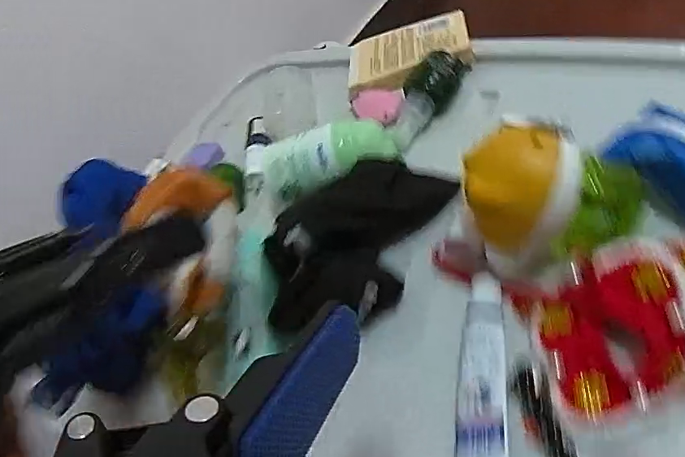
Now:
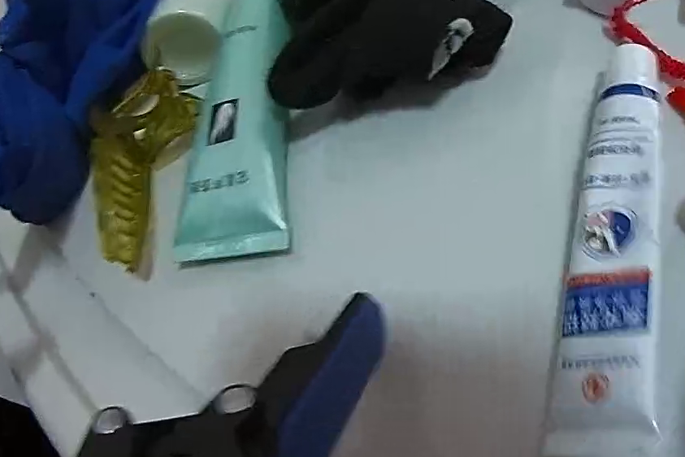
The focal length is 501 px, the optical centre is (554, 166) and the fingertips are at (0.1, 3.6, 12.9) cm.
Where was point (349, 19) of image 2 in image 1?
[310, 283]
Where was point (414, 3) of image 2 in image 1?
[346, 272]
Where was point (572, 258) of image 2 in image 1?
[459, 410]
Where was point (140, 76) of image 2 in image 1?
[180, 310]
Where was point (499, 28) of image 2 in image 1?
[397, 285]
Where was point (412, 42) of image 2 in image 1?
[347, 297]
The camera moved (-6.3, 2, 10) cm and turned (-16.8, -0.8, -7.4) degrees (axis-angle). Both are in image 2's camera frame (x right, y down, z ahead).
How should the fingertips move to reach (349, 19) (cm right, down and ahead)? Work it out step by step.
In image 1: (310, 283)
Lens distortion: too large to triangulate
Estimated depth ≈ 13.4 cm
Right of the camera ≈ -6.0 cm
Down from the camera ≈ -4.3 cm
Offset = (right, down, depth) − fingertips = (-6.0, -4.3, 13.4) − (0.1, 3.6, 12.9) = (-6.1, -7.9, 0.5) cm
If I closed now, would that point be between the fingertips? no
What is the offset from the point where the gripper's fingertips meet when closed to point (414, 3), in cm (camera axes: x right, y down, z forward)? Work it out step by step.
In image 1: (346, 272)
Lens distortion: too large to triangulate
Estimated depth ≈ 13.7 cm
Right of the camera ≈ -4.1 cm
Down from the camera ≈ -4.7 cm
Offset = (right, down, depth) − fingertips = (-4.1, -4.7, 13.7) − (0.1, 3.6, 12.9) = (-4.2, -8.3, 0.8) cm
If I closed now, would that point be between the fingertips? no
